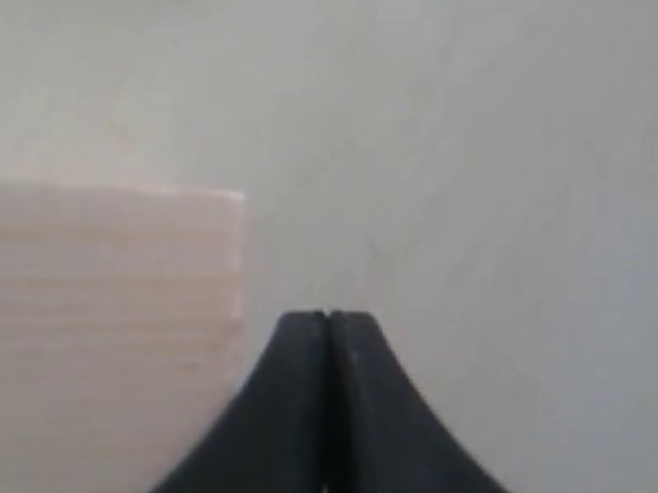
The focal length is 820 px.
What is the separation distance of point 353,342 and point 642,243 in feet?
0.444

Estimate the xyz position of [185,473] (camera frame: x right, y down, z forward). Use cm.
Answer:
(-1.3, 2.1, 7.8)

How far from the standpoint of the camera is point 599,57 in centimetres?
21.2

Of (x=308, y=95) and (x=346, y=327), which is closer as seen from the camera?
(x=346, y=327)

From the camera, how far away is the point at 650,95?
0.711 feet

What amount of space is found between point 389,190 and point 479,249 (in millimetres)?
27

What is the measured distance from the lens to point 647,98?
21.6cm

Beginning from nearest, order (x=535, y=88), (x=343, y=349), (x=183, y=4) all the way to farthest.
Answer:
(x=343, y=349)
(x=183, y=4)
(x=535, y=88)

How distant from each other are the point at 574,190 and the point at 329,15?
0.077 meters

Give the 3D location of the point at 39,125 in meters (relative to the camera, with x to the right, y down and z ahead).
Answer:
(-0.062, -0.026, 0.173)

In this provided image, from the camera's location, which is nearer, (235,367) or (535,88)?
(235,367)

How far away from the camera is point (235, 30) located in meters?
0.185

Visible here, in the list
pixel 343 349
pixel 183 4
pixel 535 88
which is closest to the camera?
pixel 343 349

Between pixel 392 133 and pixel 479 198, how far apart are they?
0.027 meters

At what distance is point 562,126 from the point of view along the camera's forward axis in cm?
20.9

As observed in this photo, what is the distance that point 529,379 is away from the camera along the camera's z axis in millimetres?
206

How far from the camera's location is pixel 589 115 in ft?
0.694

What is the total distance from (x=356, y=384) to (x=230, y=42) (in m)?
0.112

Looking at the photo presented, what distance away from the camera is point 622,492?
212mm

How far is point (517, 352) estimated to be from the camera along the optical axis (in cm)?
20.5

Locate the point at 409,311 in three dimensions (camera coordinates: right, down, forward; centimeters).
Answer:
(1.9, 1.5, 19.7)

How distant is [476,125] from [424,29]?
2.7 cm

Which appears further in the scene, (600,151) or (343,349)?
(600,151)
